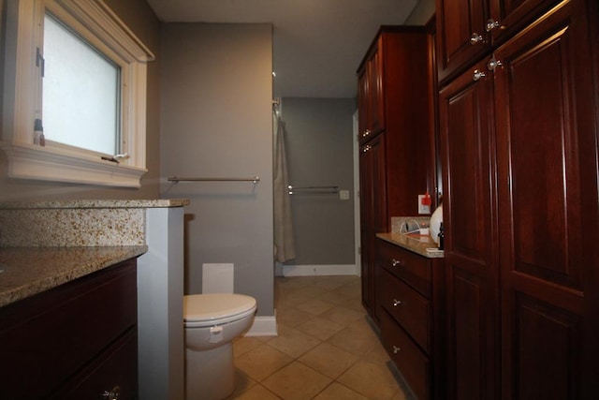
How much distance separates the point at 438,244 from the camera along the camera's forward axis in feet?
3.67

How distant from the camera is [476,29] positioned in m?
0.84

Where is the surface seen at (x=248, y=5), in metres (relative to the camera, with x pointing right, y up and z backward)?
(-0.37, 1.42, -1.81)

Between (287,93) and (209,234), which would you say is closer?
(209,234)

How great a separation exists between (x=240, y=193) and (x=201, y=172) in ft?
1.13

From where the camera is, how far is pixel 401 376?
4.39 feet

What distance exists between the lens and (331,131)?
346 centimetres

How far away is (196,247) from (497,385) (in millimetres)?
1852

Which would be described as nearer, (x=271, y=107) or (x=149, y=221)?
(x=149, y=221)

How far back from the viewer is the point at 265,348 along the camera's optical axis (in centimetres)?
174

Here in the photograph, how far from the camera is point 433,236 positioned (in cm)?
120

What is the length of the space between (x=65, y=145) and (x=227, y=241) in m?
1.12

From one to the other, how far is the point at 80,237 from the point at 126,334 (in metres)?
0.34

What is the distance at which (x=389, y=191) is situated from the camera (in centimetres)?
163

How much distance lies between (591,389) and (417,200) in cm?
119

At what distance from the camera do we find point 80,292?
1.84ft

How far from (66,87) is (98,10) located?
47 centimetres

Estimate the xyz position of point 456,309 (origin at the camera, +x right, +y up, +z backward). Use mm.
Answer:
(601, -420, -952)

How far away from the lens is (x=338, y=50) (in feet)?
7.79

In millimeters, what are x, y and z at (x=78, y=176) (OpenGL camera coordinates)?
(-1061, 112, -1190)

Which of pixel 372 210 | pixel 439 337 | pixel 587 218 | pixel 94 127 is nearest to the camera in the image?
pixel 587 218

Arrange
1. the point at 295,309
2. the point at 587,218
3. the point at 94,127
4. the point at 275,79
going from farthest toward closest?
the point at 275,79, the point at 295,309, the point at 94,127, the point at 587,218

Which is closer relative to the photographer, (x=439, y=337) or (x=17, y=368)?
(x=17, y=368)
